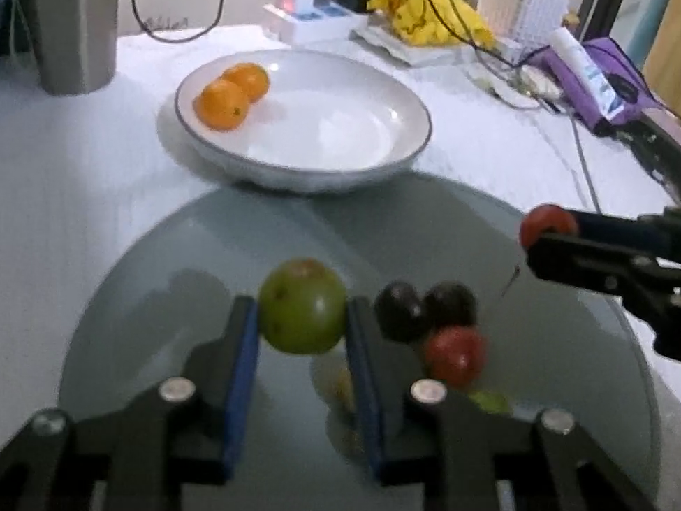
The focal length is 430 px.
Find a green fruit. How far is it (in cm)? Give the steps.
Location: (302, 316)
Endpoints: (302, 257), (302, 356)
Apparent span = 356 - 257 = 99 px
Actual span ~ 2.8 cm
Distance = focal length * actual span / apparent span = 430 * 2.8 / 99 = 12.2 cm
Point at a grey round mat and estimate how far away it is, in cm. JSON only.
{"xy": [163, 312], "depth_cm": 18.6}
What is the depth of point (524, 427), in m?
0.068
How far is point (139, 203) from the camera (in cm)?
23.8
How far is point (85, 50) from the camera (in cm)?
29.9
